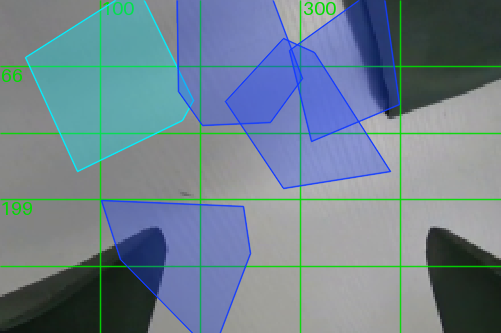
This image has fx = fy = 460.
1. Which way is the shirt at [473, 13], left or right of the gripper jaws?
right
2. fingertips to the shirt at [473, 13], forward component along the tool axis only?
about 155 mm
